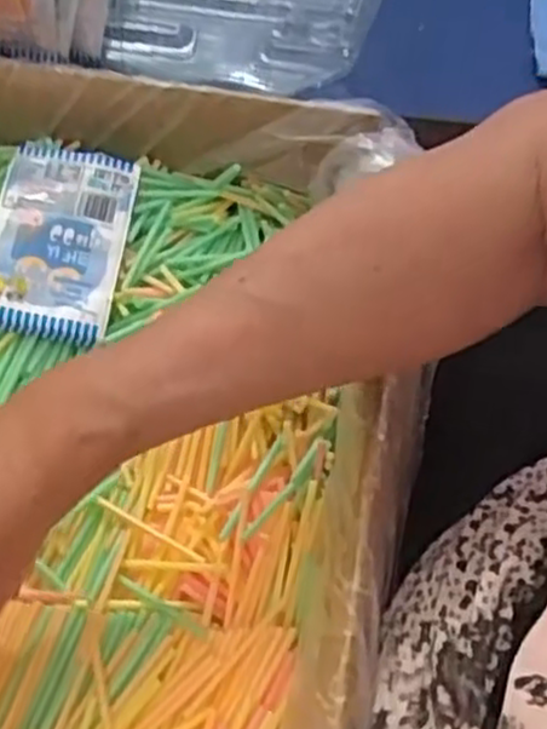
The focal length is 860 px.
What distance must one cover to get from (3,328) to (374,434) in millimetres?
197

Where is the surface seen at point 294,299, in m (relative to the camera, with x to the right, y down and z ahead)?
(0.007, -0.024, 0.312)

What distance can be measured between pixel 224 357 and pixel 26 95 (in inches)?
9.11

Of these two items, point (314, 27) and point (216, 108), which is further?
point (314, 27)

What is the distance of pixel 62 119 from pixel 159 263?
0.10 m

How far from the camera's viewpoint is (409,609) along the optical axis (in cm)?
34.9

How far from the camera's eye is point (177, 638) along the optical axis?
1.248ft

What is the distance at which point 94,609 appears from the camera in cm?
39.1

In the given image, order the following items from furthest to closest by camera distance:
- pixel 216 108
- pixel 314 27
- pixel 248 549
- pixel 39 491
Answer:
1. pixel 314 27
2. pixel 216 108
3. pixel 248 549
4. pixel 39 491

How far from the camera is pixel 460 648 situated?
319mm

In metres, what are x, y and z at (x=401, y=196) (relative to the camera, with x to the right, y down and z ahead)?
(0.045, -0.061, 0.311)

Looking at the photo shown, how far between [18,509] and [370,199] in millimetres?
171

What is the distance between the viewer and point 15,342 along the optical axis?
0.43 m

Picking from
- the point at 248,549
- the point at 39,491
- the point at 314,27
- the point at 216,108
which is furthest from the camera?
the point at 314,27

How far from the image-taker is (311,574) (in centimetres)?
37.8

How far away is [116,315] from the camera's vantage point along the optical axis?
1.470 feet

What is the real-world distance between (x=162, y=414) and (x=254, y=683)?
128 millimetres

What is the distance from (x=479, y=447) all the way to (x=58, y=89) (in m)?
0.30

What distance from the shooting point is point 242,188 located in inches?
18.92

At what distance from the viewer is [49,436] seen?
12.16 inches

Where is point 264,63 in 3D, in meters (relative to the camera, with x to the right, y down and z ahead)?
(-0.006, -0.181, 0.506)
